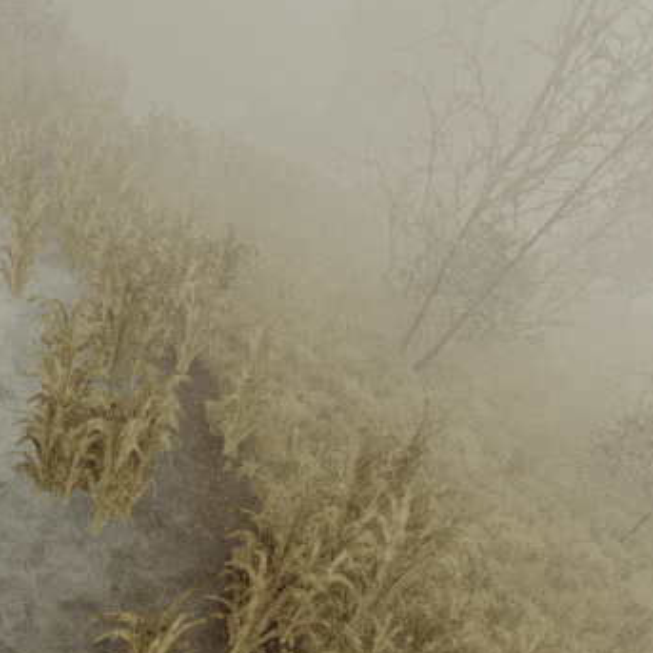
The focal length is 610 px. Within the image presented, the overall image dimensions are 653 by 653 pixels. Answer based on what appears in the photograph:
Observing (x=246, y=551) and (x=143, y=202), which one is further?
(x=143, y=202)

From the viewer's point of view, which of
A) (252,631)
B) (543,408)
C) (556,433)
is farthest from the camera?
(543,408)

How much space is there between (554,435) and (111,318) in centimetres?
942

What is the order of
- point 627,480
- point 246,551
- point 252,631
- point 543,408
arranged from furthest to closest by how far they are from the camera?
point 543,408 → point 627,480 → point 246,551 → point 252,631

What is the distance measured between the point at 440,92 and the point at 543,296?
18.0 m

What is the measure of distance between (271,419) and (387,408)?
9.46 ft

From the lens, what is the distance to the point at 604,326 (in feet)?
84.4

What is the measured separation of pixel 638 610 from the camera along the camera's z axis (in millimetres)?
8164

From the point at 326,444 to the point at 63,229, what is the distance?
7392 mm

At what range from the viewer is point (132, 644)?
13.0ft

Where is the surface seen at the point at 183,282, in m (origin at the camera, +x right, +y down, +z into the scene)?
(-2.25, -0.64, 9.45)

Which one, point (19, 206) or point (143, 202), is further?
point (143, 202)

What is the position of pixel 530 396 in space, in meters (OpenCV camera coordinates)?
(4.46, 1.67, 14.14)

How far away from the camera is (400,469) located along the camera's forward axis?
6994mm

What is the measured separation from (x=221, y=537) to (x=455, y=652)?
9.07 ft

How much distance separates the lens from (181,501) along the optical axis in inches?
274

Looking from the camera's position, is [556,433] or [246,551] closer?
[246,551]

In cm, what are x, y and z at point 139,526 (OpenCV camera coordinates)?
(-208, 222, 632)

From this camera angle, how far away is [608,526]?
31.8 ft

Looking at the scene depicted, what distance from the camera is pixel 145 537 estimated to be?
244 inches

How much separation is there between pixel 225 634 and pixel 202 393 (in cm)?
452
